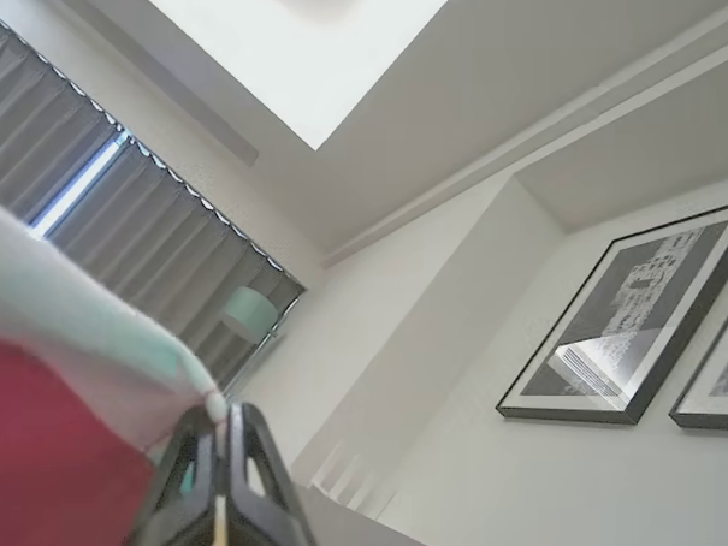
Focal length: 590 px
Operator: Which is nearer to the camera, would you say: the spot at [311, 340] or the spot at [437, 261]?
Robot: It looks like the spot at [437, 261] is nearer.
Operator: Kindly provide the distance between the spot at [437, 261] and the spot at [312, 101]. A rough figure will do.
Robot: Just about 4 ft.
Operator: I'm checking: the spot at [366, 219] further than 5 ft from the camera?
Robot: yes
